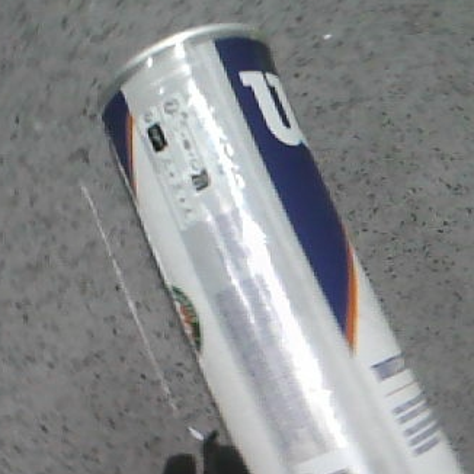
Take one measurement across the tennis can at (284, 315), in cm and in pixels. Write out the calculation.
Real span ~ 7.0 cm
Edges: (198, 356), (367, 278)
Span in pixels = sqrt((367 - 198)**2 + (356 - 278)**2) = 186 px
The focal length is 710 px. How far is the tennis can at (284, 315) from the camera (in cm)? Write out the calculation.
Distance from the camera = focal length * real span / span in pixels = 710 * 7.0 / 186 = 26.7 cm
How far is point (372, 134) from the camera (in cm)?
36.0
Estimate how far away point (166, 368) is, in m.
0.30
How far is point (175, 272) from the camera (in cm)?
27.4
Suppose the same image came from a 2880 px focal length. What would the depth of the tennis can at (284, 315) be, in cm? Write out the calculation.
Distance from the camera = focal length * real span / span in pixels = 2880 * 7.0 / 186 = 108.4 cm
